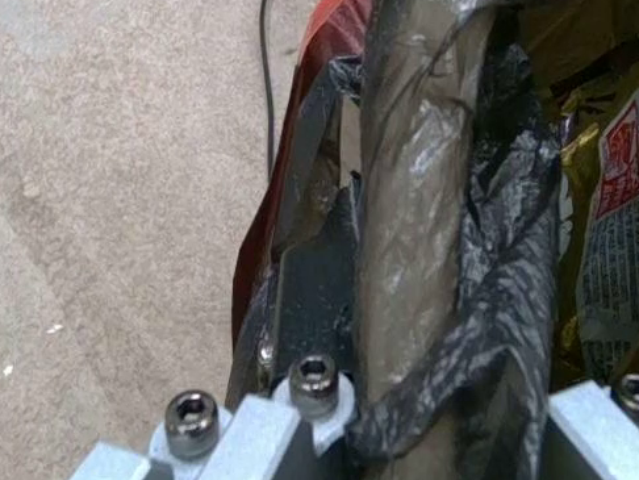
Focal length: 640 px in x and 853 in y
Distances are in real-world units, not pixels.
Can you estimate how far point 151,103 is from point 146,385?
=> 240 mm
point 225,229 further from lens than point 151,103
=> Nope
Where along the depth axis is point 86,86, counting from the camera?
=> 641 mm
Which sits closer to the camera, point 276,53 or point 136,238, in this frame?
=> Point 136,238
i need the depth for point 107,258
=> 525 mm
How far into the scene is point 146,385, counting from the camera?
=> 460 mm
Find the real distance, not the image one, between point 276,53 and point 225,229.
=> 179 mm
